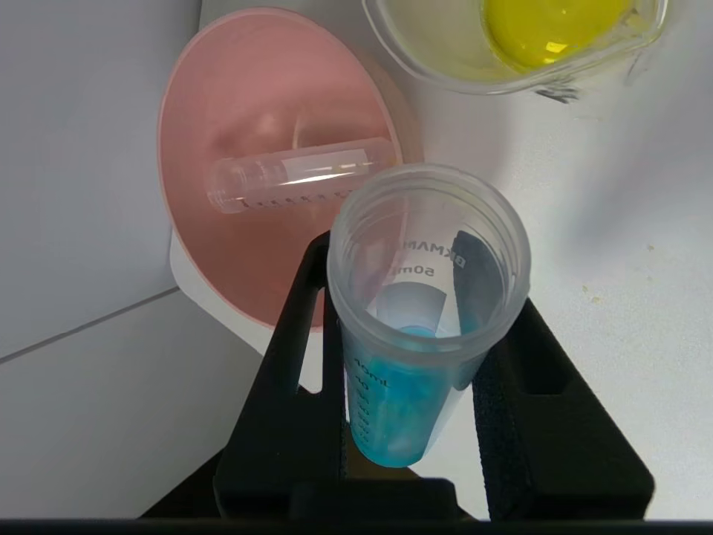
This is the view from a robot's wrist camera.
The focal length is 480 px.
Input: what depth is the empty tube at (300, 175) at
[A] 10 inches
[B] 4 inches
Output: A
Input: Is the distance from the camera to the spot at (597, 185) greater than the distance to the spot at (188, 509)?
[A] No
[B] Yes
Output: A
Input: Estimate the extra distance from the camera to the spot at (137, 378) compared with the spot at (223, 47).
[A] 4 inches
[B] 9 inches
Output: B
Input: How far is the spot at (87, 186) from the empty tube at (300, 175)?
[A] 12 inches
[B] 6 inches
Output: B
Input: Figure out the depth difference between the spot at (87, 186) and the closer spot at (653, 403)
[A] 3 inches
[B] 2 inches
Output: A
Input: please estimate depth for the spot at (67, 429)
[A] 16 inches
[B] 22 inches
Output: A
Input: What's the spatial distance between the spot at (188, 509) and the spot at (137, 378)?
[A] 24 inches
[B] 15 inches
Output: B
